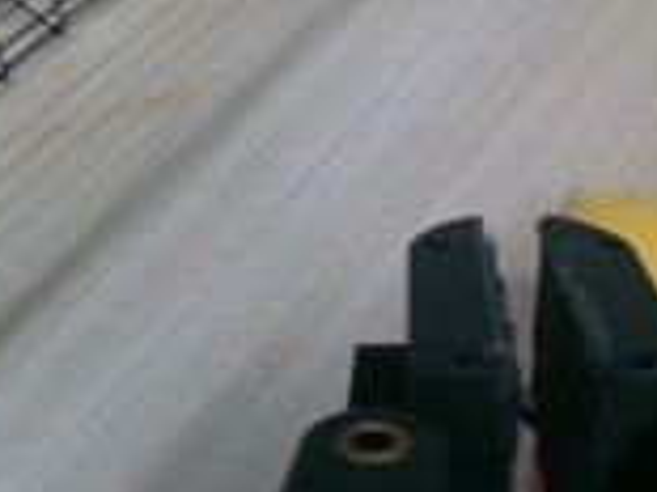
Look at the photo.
3D distance between the surface at (298, 192) and the surface at (52, 154) = 43 mm
3D distance between the surface at (116, 176) and the surface at (353, 248) = 43 mm
3D distance between the surface at (561, 44) and the surface at (324, 142) = 52 mm
lens-to-surface at (298, 192) distance = 162 mm
camera depth of the surface at (52, 154) = 165 mm
